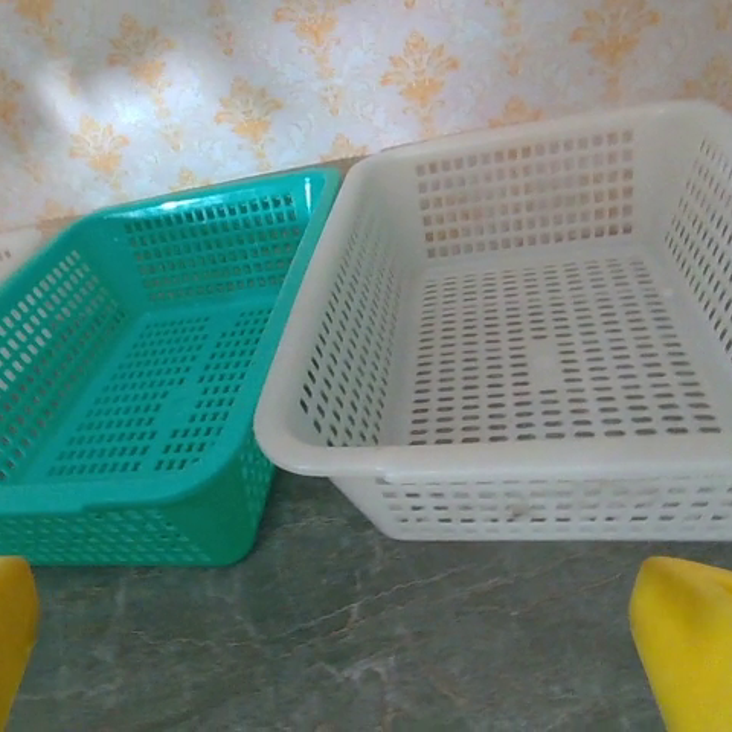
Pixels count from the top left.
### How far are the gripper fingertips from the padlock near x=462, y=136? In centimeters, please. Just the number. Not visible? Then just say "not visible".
not visible

